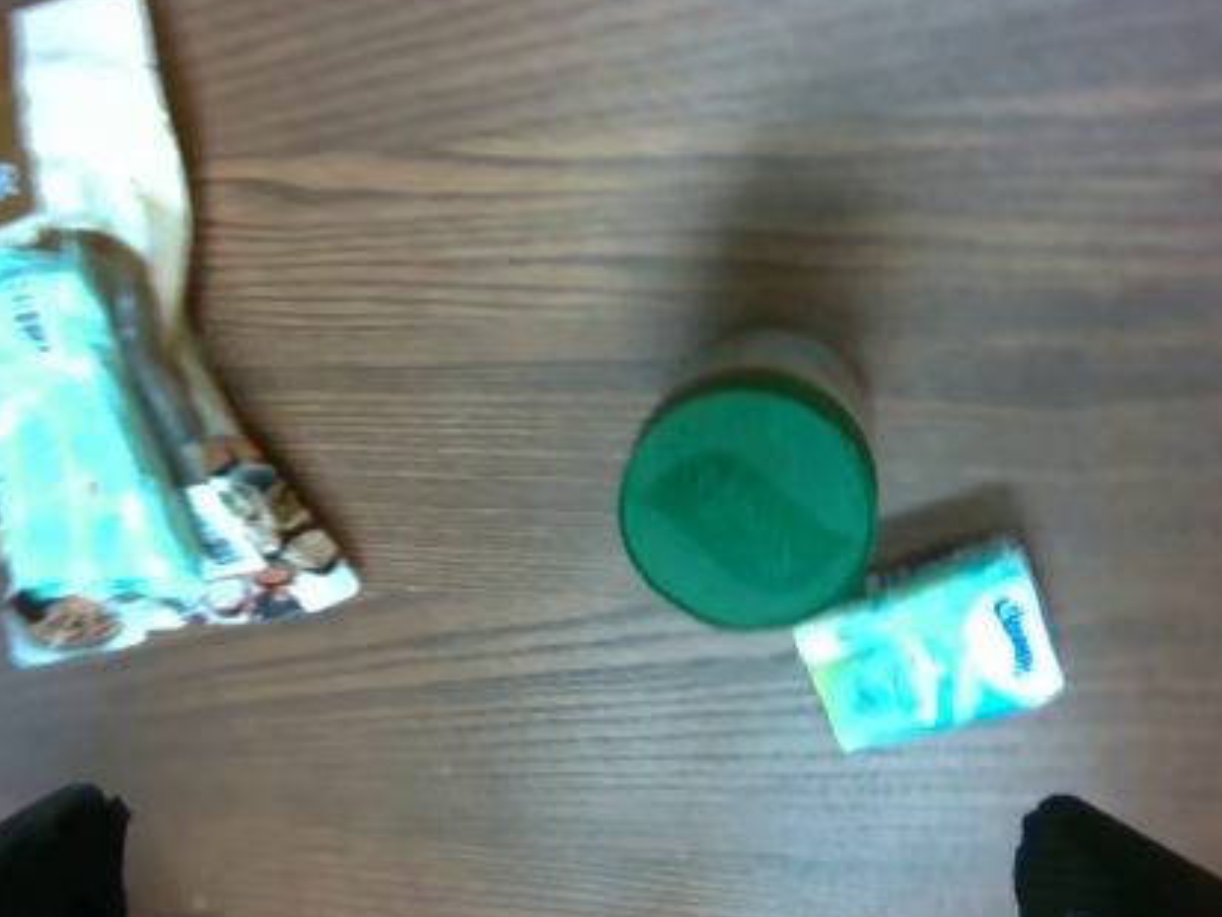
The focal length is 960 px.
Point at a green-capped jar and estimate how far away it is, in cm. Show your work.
Pixel: (753, 483)
Endpoints: (625, 479), (874, 479)
Size in the image = 874 - 625 = 249 px
Actual size ~ 6.1 cm
Distance from the camera = focal length * actual size / size in the image = 960 * 6.1 / 249 = 23.5 cm
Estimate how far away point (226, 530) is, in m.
0.340
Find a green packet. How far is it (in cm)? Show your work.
Pixel: (930, 658)
Endpoints: (814, 684), (1043, 615)
Size in the image = sqrt((1043 - 814)**2 + (684 - 615)**2) = 239 px
Actual size ~ 7.3 cm
Distance from the camera = focal length * actual size / size in the image = 960 * 7.3 / 239 = 29.3 cm
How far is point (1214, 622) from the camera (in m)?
0.307
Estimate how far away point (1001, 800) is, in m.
0.347
